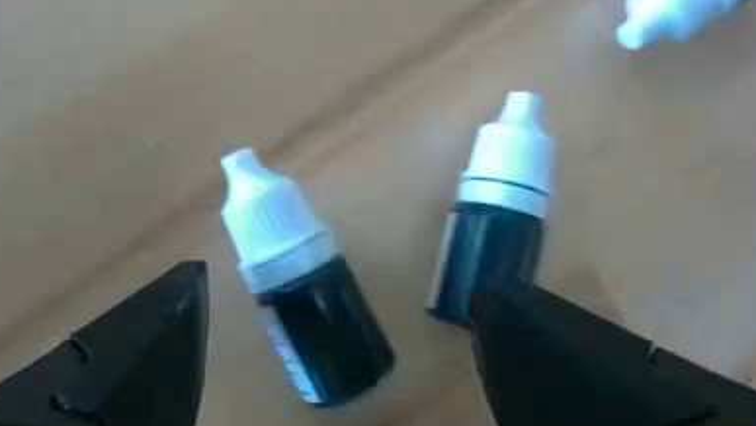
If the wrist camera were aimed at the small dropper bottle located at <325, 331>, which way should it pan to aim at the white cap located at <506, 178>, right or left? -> right
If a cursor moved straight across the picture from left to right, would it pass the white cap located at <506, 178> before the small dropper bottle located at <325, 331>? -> no
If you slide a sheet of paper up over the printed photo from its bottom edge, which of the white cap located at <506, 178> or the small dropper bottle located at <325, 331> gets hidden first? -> the small dropper bottle
